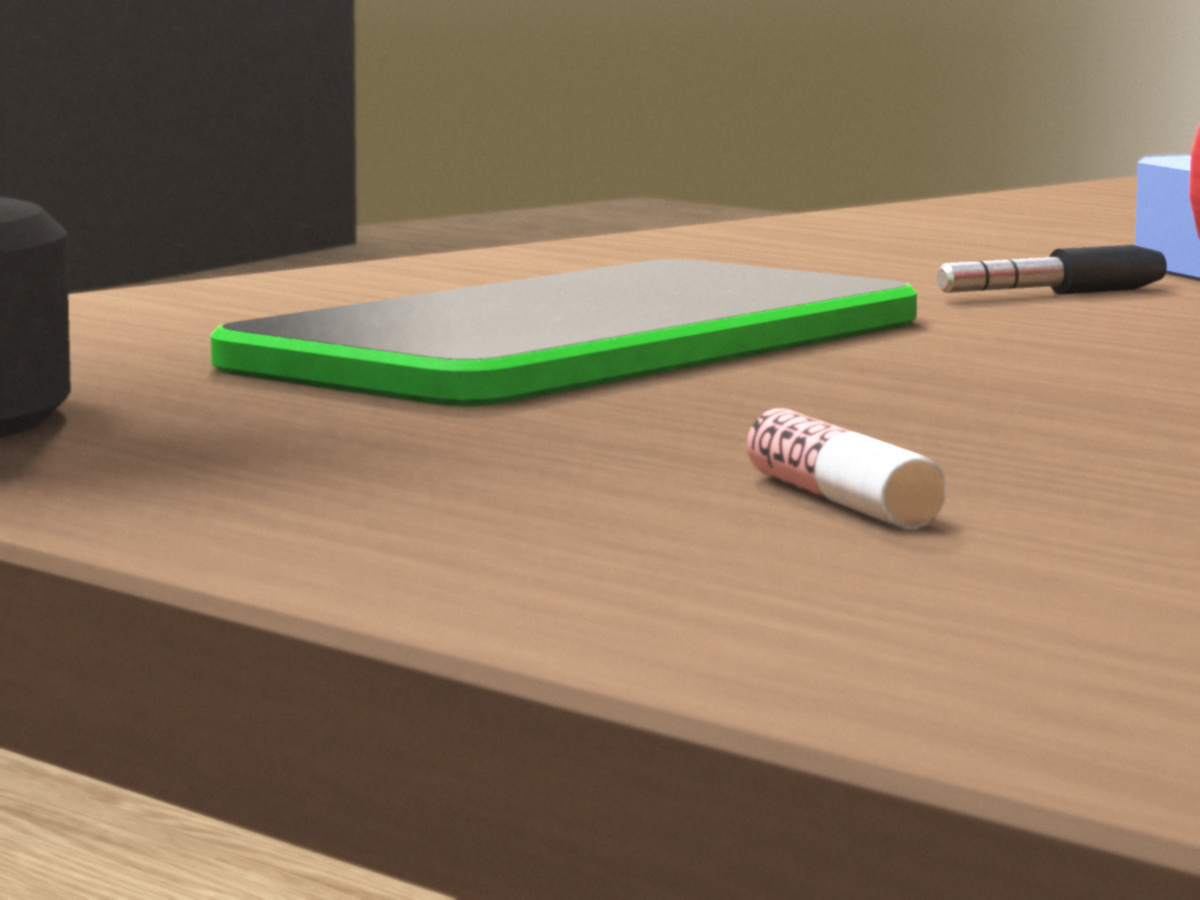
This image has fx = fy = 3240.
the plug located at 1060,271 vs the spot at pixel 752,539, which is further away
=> the plug located at 1060,271
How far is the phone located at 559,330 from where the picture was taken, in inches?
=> approximately 23.4 inches
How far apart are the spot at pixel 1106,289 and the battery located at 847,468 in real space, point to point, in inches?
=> approximately 10.2 inches
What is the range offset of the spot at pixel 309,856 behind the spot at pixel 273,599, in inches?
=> approximately 75.1 inches
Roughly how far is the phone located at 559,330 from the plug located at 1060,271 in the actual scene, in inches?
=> approximately 6.1 inches
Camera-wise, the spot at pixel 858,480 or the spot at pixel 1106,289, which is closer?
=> the spot at pixel 858,480
